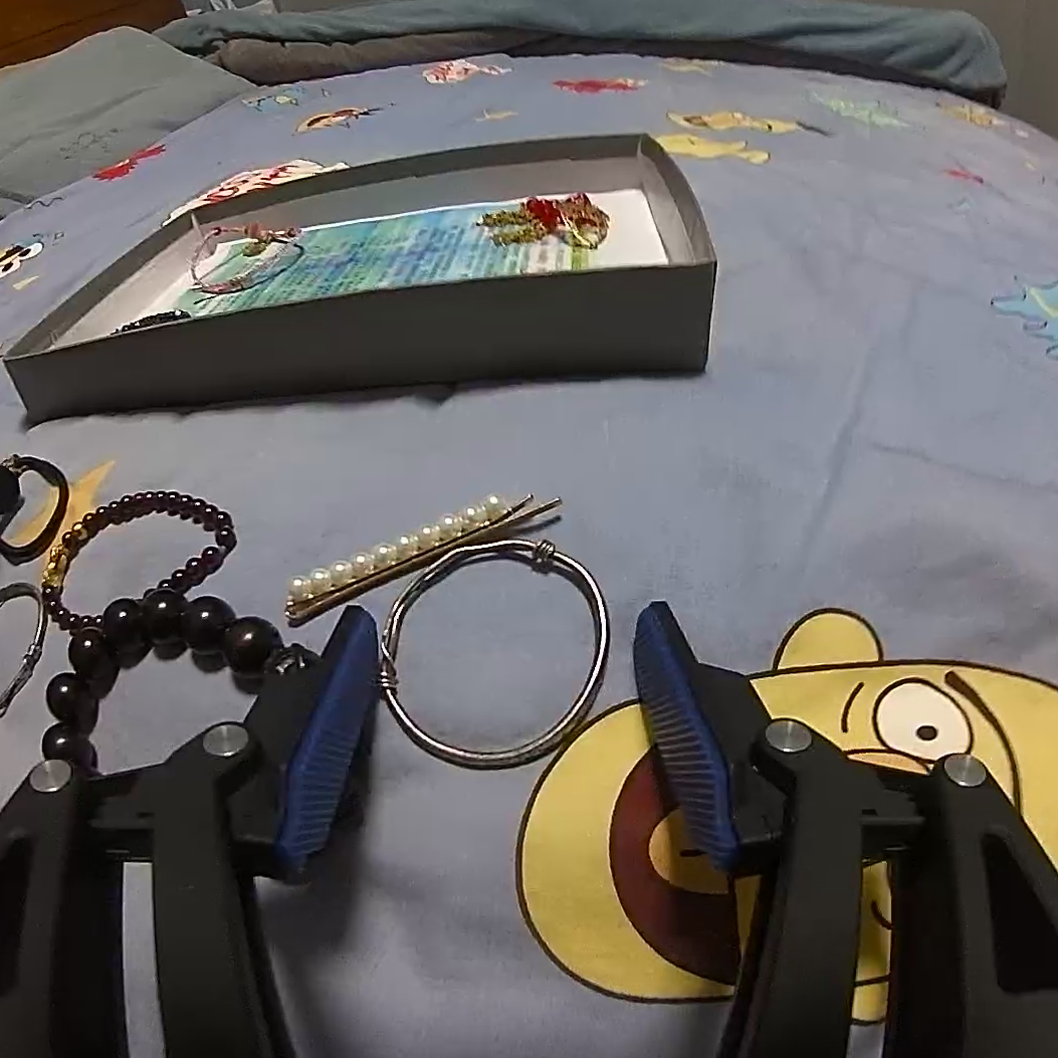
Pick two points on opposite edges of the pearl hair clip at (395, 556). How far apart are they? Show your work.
True size ≈ 6.4 cm
Endpoints: (285, 606), (533, 495)
Size in the image = √((533 - 285)² + (606 - 495)²) = 272 px
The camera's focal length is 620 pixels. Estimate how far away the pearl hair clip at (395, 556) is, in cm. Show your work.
Distance = focal length · true size / size in the image = 620 · 6.4 / 272 = 14.6 cm
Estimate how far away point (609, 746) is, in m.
0.108
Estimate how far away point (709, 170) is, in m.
0.352
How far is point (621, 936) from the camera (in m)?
0.085
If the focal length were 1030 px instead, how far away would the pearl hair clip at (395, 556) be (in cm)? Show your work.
Distance = focal length · true size / size in the image = 1030 · 6.4 / 272 = 24.2 cm
